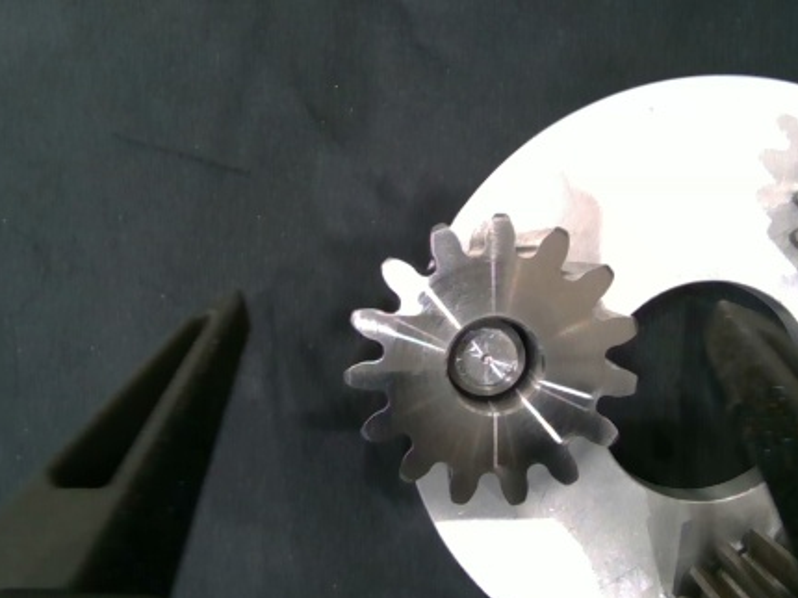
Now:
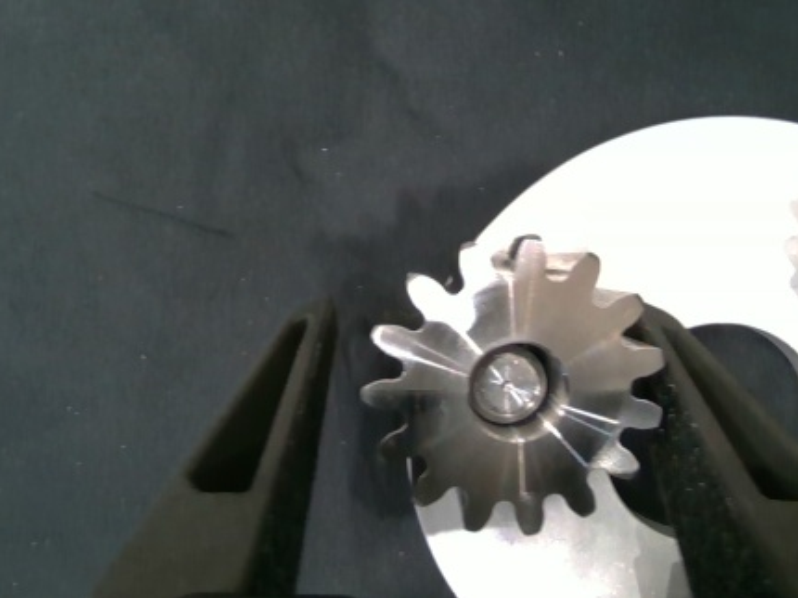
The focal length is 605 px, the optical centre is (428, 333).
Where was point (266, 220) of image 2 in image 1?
[281, 157]
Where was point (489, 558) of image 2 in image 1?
hidden
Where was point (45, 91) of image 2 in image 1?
[65, 36]
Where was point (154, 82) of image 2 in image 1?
[170, 24]
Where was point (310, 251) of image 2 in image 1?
[325, 187]
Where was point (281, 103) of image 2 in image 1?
[293, 41]
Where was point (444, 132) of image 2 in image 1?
[454, 66]
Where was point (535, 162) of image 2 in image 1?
[544, 93]
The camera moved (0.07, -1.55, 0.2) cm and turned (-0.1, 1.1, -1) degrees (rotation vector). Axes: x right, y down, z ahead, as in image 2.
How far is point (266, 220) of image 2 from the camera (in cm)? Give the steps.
In image 1: (281, 157)
Lens distortion: small
Without the rotation = (281, 157) rotated by (0.1, -1.1, 1) degrees = (272, 152)
Parallax in y = 152 - 220 = -68 px
Pixels from centre = 152 - 333 = -181 px
Depth = (focal length × move down - pixels from centre × move ahead) / parallax = (605 × (-1.55) - (-181) × 0.2) / (-68) = (-937.75 - (-36.2)) / (-68) = -901.55 / (-68) = 13.3 cm
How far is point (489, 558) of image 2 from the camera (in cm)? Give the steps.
In image 1: hidden, so can't triangulate
Estimated depth ≈ 13.3 cm
